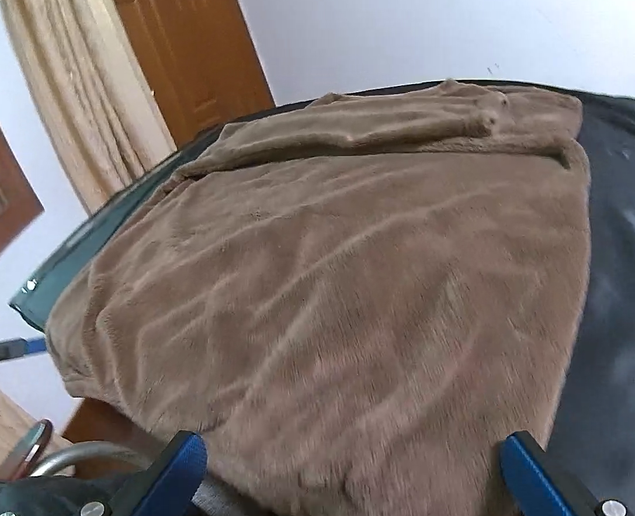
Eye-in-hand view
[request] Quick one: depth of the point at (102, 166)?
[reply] Around 40.3 in.
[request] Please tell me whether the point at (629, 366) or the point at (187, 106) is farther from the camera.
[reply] The point at (187, 106).
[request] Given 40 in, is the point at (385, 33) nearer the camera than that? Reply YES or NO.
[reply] NO.
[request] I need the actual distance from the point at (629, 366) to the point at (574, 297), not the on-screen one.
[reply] Around 1.7 in.
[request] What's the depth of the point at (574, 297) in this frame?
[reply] Around 5.3 in.
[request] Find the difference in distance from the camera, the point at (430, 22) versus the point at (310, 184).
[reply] Around 39.1 in.
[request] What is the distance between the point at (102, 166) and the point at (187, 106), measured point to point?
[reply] Around 25.2 in.
